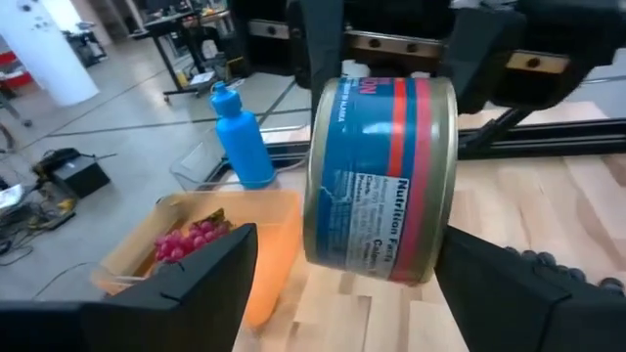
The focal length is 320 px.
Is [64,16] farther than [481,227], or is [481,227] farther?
[64,16]

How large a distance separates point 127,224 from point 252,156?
6.806 ft

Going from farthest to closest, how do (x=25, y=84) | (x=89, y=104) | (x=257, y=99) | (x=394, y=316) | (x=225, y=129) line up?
(x=25, y=84), (x=89, y=104), (x=257, y=99), (x=225, y=129), (x=394, y=316)

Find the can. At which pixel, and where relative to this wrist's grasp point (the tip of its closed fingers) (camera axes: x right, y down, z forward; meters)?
(380, 176), offset (0.010, -0.020, -0.012)

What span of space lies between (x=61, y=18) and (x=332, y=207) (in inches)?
284.93

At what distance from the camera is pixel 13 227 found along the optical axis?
2.438 meters

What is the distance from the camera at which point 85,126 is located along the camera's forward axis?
432.8 cm

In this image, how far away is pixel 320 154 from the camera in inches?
3.99

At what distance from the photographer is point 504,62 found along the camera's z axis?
0.147 meters

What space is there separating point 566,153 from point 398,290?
0.363 metres

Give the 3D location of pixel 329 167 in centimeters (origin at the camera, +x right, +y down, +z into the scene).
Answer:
(0.4, -0.3, 10.1)

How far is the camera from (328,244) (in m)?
0.110

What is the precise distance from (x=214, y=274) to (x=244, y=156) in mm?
516

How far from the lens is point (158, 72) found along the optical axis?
5.491 m

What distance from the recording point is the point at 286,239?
427 mm

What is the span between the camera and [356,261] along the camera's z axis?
0.362 feet

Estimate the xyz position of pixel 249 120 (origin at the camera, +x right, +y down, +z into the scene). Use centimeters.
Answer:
(-11.6, -10.2, 55.8)

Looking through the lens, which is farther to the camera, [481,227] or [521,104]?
[481,227]
